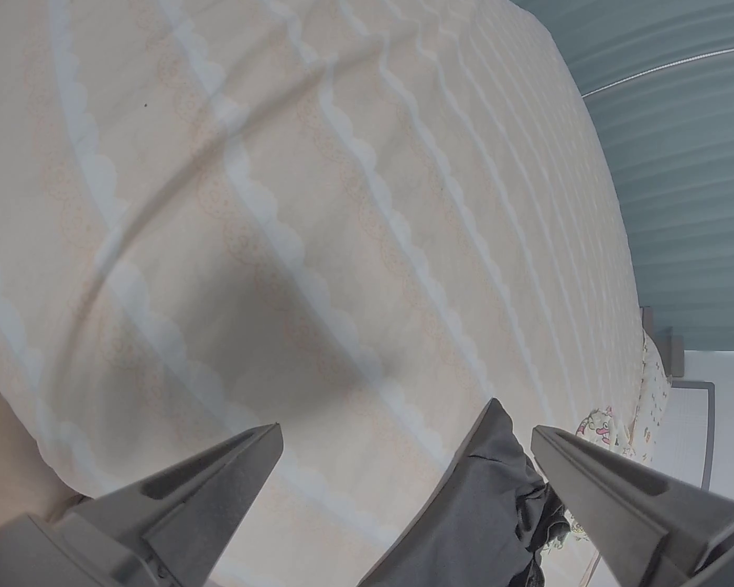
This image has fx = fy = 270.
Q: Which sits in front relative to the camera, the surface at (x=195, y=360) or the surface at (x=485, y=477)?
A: the surface at (x=195, y=360)
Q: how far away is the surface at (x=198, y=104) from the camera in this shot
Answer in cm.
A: 11.5cm
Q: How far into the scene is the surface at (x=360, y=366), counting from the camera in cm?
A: 16.2cm
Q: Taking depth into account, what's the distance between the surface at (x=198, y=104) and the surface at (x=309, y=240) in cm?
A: 9.7cm
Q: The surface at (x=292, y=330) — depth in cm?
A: 14.2cm
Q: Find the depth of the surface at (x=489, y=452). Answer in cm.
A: 19.9cm
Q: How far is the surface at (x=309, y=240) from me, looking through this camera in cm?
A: 15.0cm
